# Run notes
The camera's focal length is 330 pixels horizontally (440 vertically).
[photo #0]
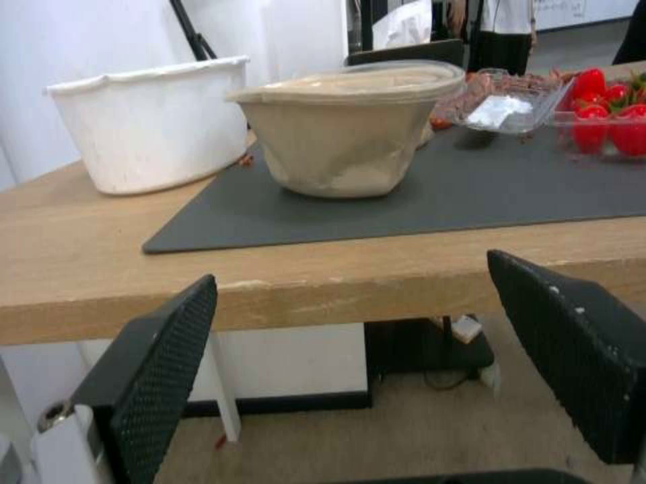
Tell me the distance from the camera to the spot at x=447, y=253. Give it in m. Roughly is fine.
Roughly 0.18 m from the viewpoint.
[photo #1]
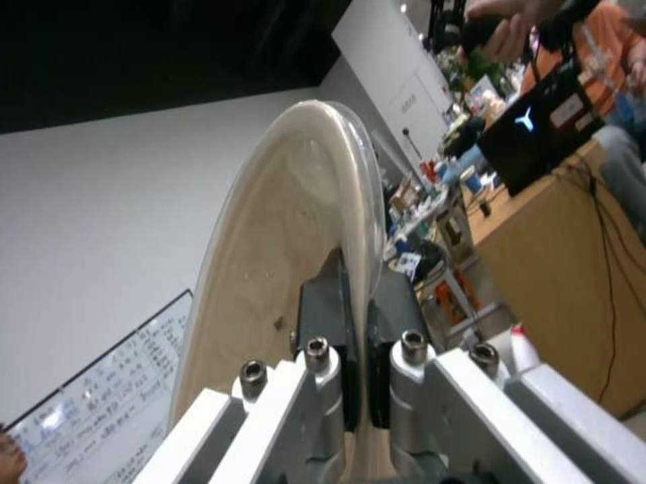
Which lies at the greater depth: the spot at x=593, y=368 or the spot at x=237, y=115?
The spot at x=237, y=115 lies farther out.
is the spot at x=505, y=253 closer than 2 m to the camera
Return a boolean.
true
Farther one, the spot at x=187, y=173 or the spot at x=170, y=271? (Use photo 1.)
I think the spot at x=187, y=173.
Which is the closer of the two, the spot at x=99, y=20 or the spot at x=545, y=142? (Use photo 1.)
The spot at x=545, y=142 is in front.
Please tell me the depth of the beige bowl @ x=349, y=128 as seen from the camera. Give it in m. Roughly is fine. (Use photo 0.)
0.22 m.
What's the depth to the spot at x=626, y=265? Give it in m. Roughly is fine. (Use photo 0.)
0.16 m.
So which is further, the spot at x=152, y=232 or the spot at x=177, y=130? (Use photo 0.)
Looks like the spot at x=177, y=130.
